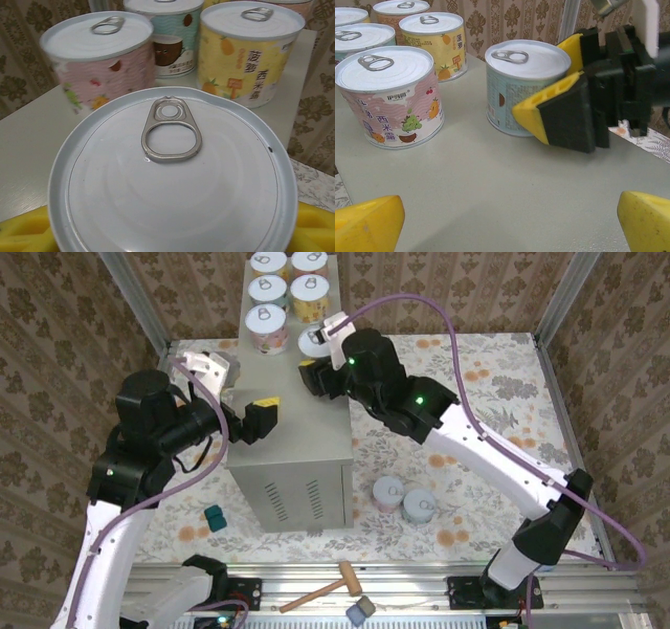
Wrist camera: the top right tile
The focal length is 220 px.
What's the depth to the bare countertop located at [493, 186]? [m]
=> Roughly 0.16 meters
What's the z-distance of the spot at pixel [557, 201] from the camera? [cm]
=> Roughly 15 centimeters
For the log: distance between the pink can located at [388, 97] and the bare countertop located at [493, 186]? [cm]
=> Roughly 10 centimeters
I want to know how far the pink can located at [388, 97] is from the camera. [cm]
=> Roughly 15 centimeters
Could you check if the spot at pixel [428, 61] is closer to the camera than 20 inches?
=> Yes
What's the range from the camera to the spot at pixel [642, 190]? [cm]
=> Roughly 16 centimeters
